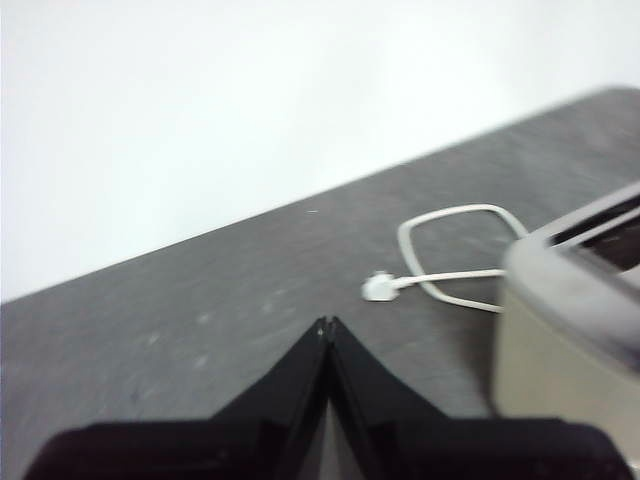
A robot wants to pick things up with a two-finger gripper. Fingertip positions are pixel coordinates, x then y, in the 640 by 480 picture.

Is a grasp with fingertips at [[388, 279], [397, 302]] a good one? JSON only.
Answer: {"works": true}

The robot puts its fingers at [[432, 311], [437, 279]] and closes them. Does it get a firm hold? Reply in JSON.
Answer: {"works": false, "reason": "misses"}

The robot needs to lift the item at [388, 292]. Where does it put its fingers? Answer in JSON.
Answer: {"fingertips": [[364, 280], [373, 308]]}

